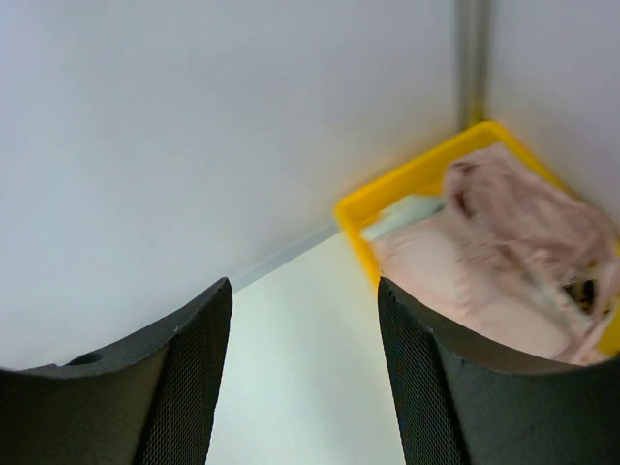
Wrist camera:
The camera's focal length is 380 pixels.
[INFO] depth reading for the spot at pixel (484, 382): 6 cm
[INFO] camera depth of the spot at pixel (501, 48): 39 cm
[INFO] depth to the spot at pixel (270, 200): 50 cm
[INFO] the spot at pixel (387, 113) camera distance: 46 cm
